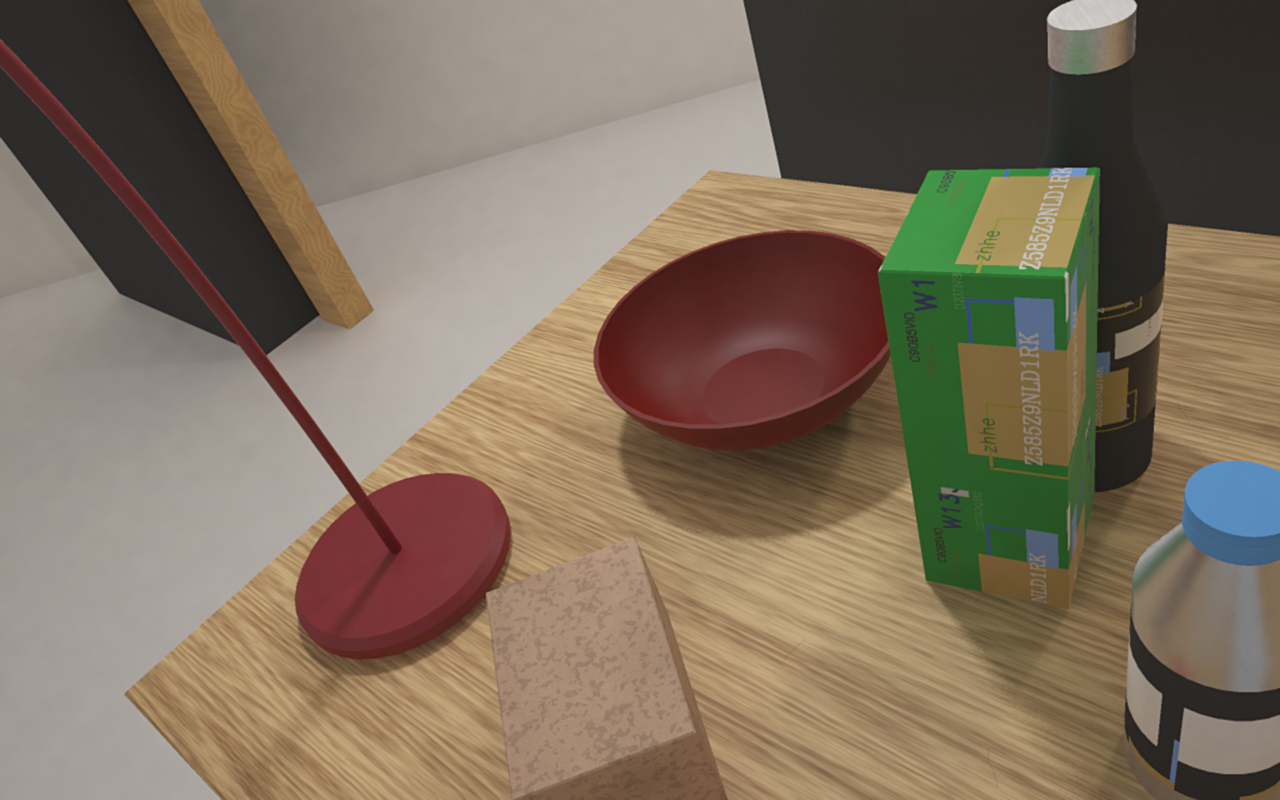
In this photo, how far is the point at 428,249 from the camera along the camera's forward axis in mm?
2430

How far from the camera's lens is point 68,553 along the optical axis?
73.90 inches

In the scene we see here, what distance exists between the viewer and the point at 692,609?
49.4cm

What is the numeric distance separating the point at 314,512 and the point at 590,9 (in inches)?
59.64

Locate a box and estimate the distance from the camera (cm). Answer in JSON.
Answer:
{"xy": [998, 374], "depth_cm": 36.1}

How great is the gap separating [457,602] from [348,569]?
8.3cm

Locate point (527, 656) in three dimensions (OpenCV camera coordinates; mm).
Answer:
(-50, 113, 424)

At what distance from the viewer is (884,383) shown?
0.581m

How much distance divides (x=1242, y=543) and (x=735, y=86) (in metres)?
2.542

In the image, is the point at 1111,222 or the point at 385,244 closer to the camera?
the point at 1111,222

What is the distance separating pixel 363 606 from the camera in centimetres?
53.8

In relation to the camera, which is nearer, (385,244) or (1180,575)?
(1180,575)

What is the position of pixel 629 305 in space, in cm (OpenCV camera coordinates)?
(-0.7, -6.2, 62.5)

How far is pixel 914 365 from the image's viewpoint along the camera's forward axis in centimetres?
37.6

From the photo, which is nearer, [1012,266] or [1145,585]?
[1145,585]

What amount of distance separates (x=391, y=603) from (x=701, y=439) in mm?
195

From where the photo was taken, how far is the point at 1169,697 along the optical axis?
320 mm

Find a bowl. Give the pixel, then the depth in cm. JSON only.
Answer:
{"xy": [748, 339], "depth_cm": 64.1}

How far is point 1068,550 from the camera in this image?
0.408 meters
